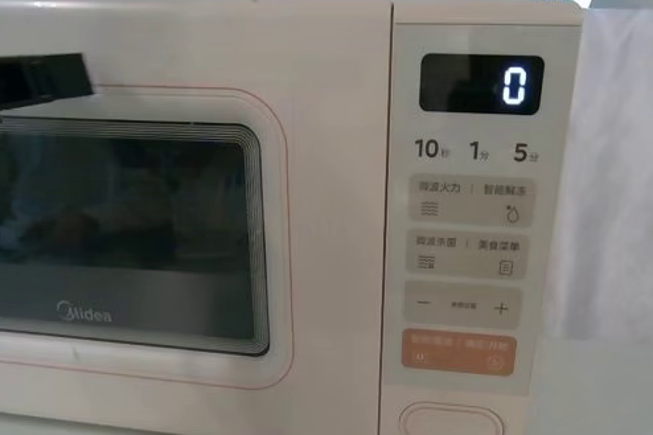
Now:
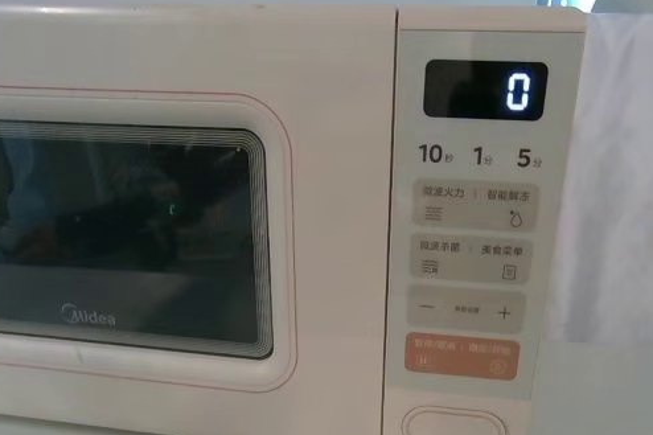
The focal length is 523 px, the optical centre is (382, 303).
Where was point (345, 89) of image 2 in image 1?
[341, 83]
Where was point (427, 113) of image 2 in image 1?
[423, 107]
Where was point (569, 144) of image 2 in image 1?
[565, 139]
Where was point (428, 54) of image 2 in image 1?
[425, 48]
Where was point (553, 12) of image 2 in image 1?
[547, 5]
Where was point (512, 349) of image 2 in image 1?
[509, 345]
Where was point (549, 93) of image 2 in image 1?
[545, 87]
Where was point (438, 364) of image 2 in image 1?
[435, 360]
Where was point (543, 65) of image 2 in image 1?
[540, 59]
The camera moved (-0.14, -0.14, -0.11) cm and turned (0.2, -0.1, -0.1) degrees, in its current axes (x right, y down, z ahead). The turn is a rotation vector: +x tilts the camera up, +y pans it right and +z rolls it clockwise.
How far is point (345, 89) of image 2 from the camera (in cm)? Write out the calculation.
In image 1: (341, 83)
Lens distortion: small
With the camera's turn undone = (341, 83) rotated by (-0.2, 0.1, 0.1) degrees = (342, 85)
Parallax in y = 85 - 89 = -4 px, too small to triangulate
Depth by eye ≈ 23.5 cm
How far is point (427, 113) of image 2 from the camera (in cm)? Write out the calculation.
In image 1: (423, 107)
Lens distortion: small
With the camera's turn undone = (423, 107) rotated by (-0.2, 0.1, 0.1) degrees = (424, 109)
Parallax in y = 109 - 113 = -4 px, too small to triangulate
Depth by eye ≈ 23.3 cm
